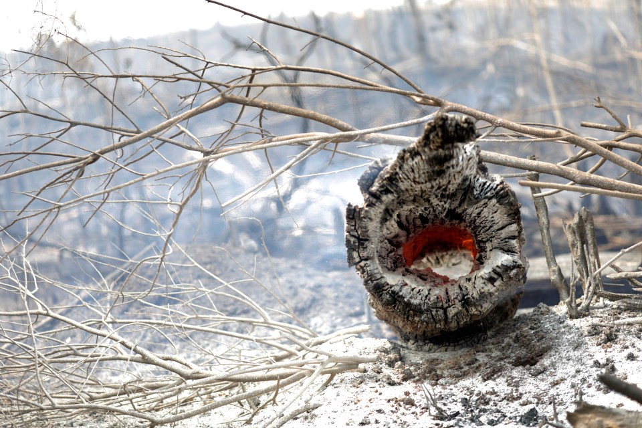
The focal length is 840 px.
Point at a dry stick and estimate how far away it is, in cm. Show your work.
Location: (548, 243)
Edges: (531, 174), (563, 300)
Size in the image = √((563 - 531)² + (300 - 174)²) = 130 px
Actual size ≈ 25.0 cm
Distance from the camera = focal length · actual size / size in the image = 840 · 25.0 / 130 = 161.5 cm
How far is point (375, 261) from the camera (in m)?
1.47
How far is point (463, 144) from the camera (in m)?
1.37
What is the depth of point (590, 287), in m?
1.53
